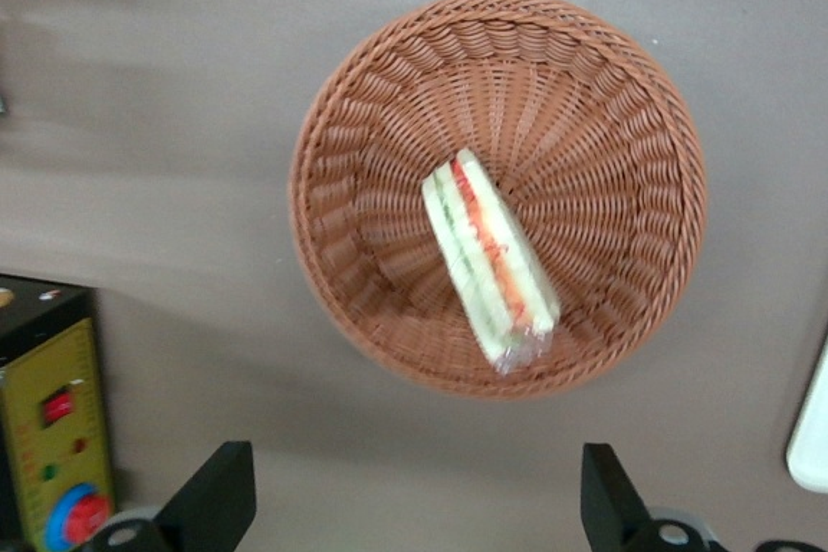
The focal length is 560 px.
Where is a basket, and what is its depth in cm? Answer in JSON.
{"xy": [360, 207], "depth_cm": 44.5}
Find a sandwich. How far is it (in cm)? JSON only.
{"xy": [486, 256], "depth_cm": 36.6}
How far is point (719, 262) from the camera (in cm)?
44.9
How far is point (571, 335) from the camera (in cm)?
44.9
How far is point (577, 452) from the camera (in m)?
0.524
